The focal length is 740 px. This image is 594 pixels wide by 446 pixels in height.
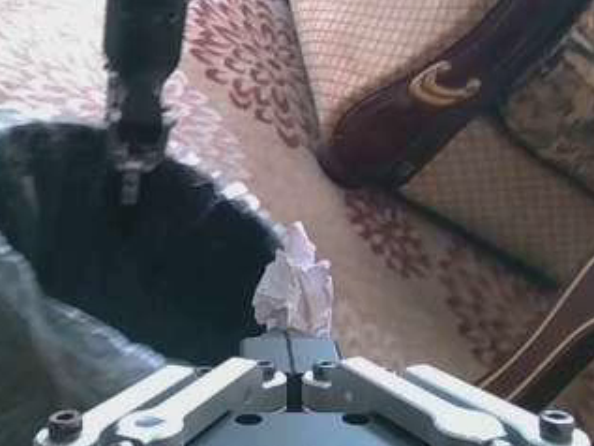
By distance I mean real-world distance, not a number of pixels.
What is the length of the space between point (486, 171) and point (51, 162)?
1.119 meters

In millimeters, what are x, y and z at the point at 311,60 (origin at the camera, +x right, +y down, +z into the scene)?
(29, -332, 1487)

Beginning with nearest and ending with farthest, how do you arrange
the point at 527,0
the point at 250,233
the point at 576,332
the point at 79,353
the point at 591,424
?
the point at 79,353
the point at 250,233
the point at 576,332
the point at 527,0
the point at 591,424

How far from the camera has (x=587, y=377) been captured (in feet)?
5.138

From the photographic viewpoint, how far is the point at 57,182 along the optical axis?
445 mm

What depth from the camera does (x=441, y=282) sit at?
141.8cm

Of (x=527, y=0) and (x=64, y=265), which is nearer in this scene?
(x=64, y=265)

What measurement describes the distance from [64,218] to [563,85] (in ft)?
3.391

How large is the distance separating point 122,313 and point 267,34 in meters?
1.268

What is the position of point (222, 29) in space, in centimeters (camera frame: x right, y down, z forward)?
(-16.0, -41.3, 153.1)

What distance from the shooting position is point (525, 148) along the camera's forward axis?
1397 millimetres

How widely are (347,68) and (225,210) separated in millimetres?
940

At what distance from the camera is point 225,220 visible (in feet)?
1.578

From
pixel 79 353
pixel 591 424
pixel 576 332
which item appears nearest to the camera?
pixel 79 353

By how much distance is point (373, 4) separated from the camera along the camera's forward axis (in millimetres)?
1406

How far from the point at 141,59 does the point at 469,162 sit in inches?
42.42

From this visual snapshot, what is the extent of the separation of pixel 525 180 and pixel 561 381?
1.816ft

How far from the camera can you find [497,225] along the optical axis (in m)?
1.541

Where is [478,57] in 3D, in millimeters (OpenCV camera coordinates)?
(304, -280, 1240)

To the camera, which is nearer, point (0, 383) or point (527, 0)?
point (0, 383)

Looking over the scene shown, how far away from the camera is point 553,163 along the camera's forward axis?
4.591 feet

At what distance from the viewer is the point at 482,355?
1334 mm

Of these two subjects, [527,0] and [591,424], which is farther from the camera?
[591,424]
